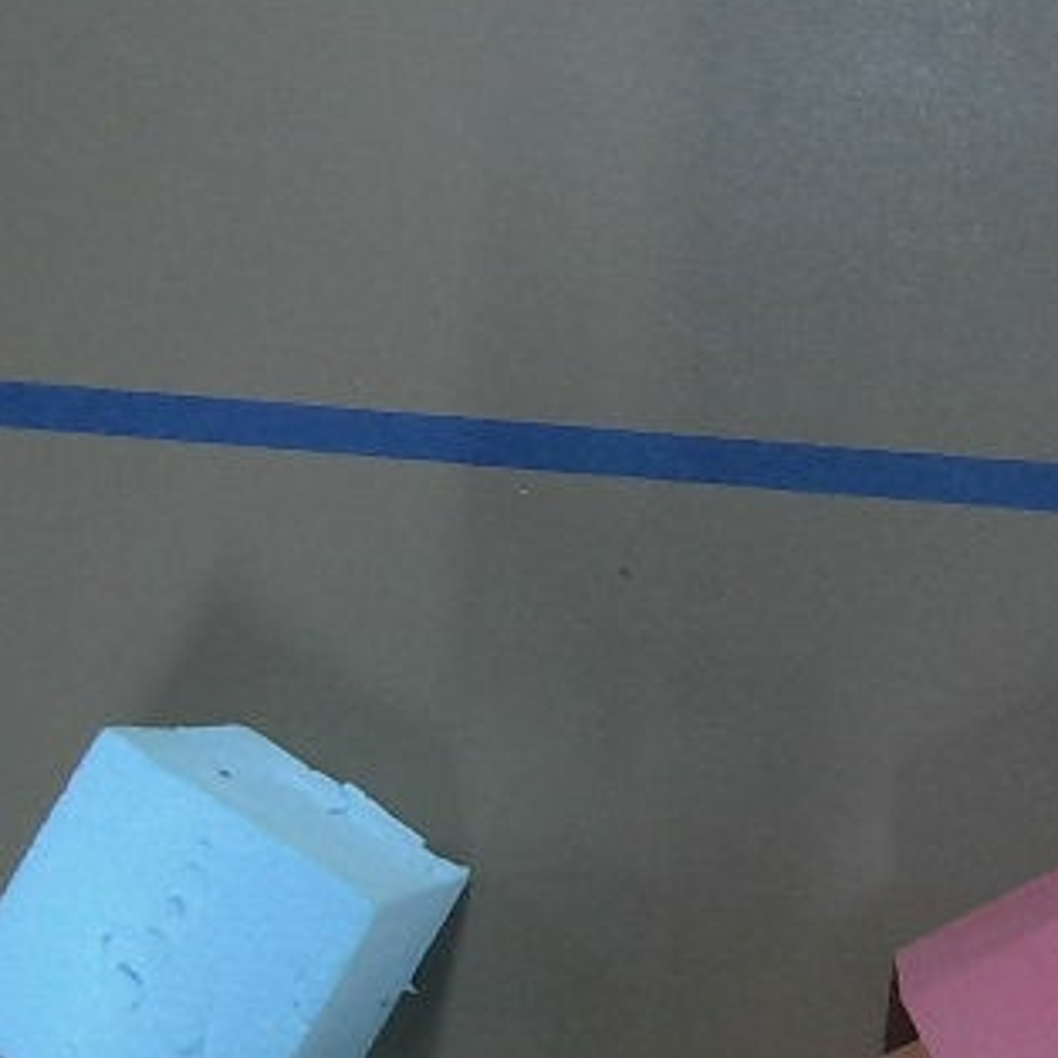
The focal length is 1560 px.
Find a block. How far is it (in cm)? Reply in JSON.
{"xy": [194, 958], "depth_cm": 27.6}
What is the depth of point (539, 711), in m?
0.349
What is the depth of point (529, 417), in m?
0.356
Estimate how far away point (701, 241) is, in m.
0.360
